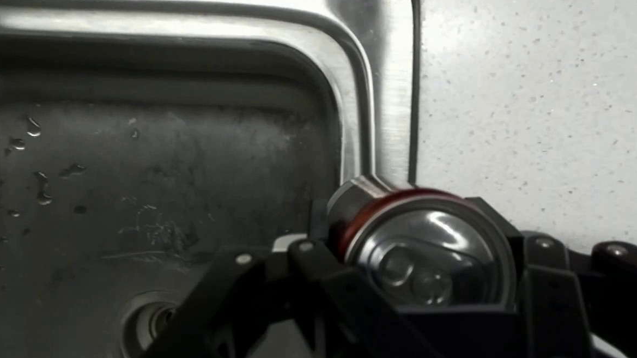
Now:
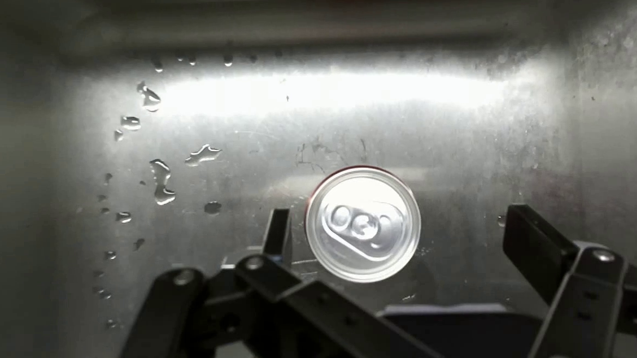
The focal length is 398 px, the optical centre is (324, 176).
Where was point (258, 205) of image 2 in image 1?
[114, 209]
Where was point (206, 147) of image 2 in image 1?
[75, 165]
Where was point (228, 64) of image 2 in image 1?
[90, 105]
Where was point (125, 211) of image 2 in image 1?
[14, 208]
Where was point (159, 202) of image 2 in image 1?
[40, 203]
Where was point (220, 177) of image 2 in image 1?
[86, 188]
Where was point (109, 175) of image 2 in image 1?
[1, 181]
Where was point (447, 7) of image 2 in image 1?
[247, 81]
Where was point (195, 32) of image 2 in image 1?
[63, 81]
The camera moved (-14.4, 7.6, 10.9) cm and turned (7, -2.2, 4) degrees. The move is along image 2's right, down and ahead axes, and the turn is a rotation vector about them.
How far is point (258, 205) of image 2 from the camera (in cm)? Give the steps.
Match in image 1: (114, 209)
Lens distortion: small
Corrected for the turn = (114, 209) rotated by (-7, 2.2, -4) degrees = (134, 272)
Shift in x = 134 − 258 = -124 px
Pixels from centre = 134 − 324 = -190 px
Depth = (focal length × move right − pixels from centre × move ahead) ÷ shift = (398 × (-14.4) − (-190) × 10.9) ÷ (-124) = (-5731.2 − (-2071)) ÷ (-124) = -3660.2 ÷ (-124) = 29.5 cm
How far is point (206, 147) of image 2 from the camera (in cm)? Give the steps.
Match in image 1: (75, 165)
Lens distortion: small
Corrected for the turn = (75, 165) rotated by (-7, 2.2, -4) degrees = (96, 230)
Shift in x = 96 − 206 = -110 px
Pixels from centre = 96 − 324 = -228 px
Depth = (focal length × move right − pixels from centre × move ahead) ÷ shift = (398 × (-14.4) − (-228) × 10.9) ÷ (-110) = (-5731.2 − (-2485.2)) ÷ (-110) = -3246 ÷ (-110) = 29.5 cm
